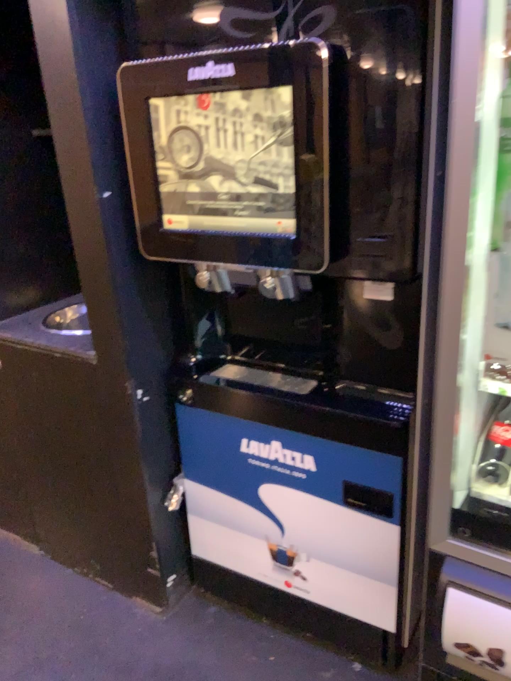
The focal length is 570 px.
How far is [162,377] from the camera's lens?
1521mm

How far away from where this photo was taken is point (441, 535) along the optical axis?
47.7 inches

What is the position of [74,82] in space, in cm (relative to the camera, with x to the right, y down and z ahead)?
(-39, -54, 123)

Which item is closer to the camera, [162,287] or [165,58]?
[165,58]

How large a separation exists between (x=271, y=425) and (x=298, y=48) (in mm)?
838

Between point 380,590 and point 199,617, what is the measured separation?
59 cm

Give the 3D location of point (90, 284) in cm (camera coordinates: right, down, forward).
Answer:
(-40, -12, 140)

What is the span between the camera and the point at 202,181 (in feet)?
4.07

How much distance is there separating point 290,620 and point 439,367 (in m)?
0.92

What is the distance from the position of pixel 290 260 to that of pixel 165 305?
447 millimetres

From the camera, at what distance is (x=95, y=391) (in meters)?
1.55

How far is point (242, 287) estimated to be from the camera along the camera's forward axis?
1.37 meters

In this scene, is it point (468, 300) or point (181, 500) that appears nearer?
point (468, 300)

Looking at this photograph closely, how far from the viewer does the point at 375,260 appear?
3.88ft

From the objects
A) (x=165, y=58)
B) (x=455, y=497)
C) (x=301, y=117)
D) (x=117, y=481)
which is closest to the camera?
(x=301, y=117)

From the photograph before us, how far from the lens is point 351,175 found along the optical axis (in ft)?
3.59

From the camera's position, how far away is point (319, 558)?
4.86ft

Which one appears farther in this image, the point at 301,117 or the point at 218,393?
the point at 218,393

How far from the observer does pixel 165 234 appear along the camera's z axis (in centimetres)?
132

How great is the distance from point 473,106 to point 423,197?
238mm

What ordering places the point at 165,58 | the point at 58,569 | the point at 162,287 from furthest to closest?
the point at 58,569
the point at 162,287
the point at 165,58

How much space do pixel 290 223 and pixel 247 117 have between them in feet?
0.74

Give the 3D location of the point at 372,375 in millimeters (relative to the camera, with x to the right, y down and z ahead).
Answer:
(267, 95, 1293)
